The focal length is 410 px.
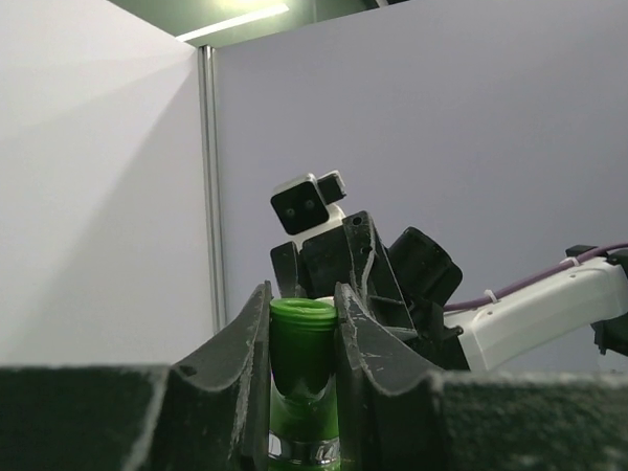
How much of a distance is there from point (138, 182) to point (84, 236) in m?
0.162

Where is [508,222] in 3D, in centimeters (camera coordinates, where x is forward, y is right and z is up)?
(75.5, 35.9, 2.4)

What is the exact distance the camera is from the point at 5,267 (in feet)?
1.935

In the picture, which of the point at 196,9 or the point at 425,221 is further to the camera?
the point at 196,9

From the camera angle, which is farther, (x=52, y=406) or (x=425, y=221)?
(x=425, y=221)

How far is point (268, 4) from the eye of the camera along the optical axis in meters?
1.678

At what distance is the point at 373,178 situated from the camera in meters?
0.853

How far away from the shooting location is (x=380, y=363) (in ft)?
0.268

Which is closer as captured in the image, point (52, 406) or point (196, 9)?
point (52, 406)

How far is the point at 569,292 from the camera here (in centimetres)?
39.3

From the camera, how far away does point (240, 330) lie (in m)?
0.099

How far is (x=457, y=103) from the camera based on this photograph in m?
0.775

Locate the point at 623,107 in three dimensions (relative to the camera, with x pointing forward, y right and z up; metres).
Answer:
(0.673, 0.511, 0.212)

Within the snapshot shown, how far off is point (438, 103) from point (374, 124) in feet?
0.427

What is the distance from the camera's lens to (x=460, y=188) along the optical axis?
785 millimetres

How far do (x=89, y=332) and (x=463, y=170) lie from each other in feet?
2.439

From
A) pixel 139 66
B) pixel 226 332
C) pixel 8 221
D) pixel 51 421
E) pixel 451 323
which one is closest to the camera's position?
pixel 51 421

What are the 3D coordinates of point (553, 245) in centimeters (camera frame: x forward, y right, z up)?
(72.6, 42.7, -1.8)

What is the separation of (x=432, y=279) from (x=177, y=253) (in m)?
0.675

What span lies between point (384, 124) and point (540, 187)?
0.316 m

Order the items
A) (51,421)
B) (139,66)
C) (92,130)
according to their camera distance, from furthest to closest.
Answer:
(139,66), (92,130), (51,421)

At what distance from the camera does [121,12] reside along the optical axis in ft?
2.561

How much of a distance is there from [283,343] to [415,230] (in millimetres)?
290
